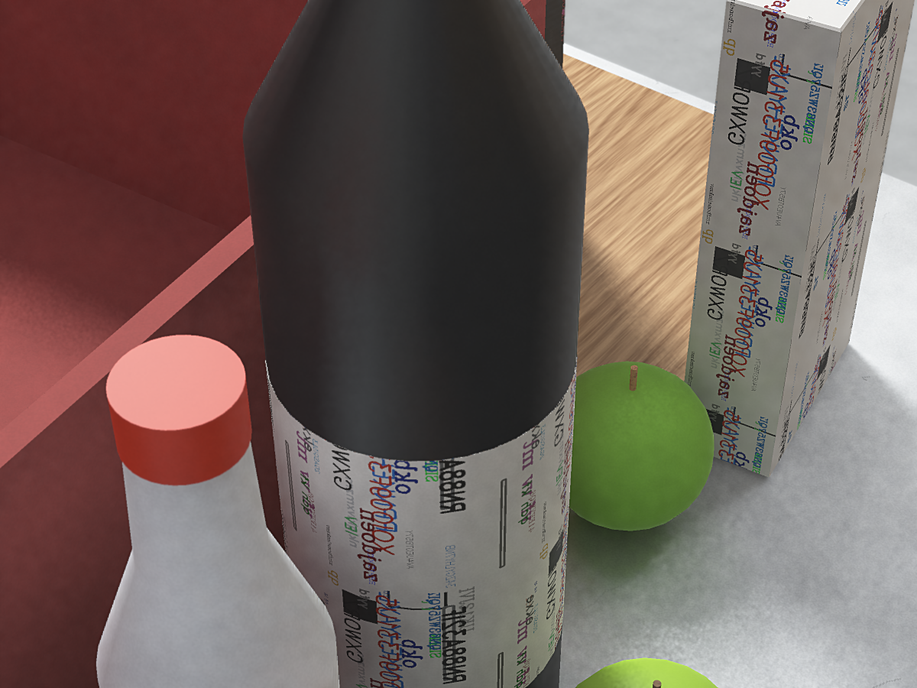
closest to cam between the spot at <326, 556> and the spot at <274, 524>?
the spot at <326, 556>
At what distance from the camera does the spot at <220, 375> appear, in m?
0.390 m
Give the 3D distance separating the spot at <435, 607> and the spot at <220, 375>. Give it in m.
0.151 m
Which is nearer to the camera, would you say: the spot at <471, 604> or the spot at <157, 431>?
the spot at <157, 431>
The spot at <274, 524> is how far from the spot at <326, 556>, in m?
0.083 m
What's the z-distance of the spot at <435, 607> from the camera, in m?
0.517 m
